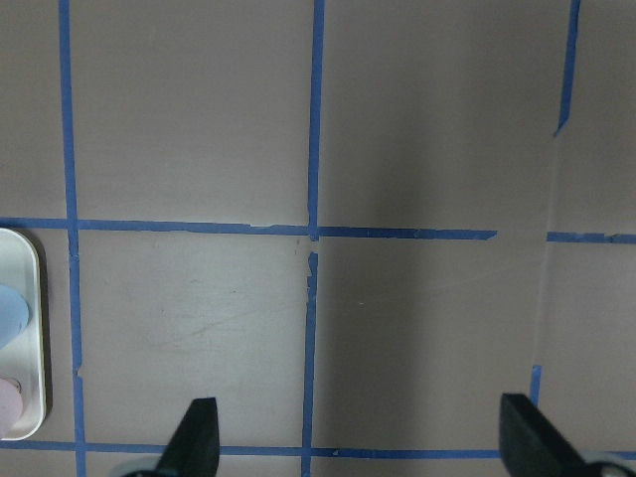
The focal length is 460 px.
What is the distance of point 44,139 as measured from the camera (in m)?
0.449

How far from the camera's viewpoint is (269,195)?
459 millimetres

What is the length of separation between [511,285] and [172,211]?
1.158 feet

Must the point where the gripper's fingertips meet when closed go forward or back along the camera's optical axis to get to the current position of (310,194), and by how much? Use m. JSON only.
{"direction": "forward", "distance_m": 0.300}

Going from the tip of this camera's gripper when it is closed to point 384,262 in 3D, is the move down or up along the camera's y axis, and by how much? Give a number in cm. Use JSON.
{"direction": "up", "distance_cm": 3.5}

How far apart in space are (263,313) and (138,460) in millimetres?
213

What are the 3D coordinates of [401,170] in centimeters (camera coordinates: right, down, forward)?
(8.1, -7.0, 45.8)

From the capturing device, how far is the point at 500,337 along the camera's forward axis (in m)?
0.482

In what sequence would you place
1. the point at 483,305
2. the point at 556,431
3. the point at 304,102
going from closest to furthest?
the point at 556,431 → the point at 304,102 → the point at 483,305

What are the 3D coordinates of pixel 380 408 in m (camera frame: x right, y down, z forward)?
(0.063, 0.180, 0.491)

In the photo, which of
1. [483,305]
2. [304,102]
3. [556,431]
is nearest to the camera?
[556,431]

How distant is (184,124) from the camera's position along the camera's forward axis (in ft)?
1.473

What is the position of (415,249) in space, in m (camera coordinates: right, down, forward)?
(0.097, 0.010, 0.469)

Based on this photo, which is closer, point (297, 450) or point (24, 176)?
point (24, 176)

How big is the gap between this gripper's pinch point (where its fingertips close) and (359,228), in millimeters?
314

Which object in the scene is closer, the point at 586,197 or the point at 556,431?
the point at 556,431

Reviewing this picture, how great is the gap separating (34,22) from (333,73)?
0.287 m

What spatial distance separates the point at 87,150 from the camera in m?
0.451

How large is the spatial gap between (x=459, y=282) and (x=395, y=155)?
0.146 metres

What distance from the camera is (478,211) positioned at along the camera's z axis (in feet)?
1.523

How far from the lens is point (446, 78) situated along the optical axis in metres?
0.446

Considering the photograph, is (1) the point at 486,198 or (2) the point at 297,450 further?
(2) the point at 297,450

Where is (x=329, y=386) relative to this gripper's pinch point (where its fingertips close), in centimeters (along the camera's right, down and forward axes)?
(-0.3, 9.7, 32.7)

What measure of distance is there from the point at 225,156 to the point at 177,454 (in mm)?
371

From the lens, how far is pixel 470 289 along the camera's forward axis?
1.558 feet

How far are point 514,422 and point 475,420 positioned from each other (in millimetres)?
401

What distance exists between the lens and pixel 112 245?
46.4 cm
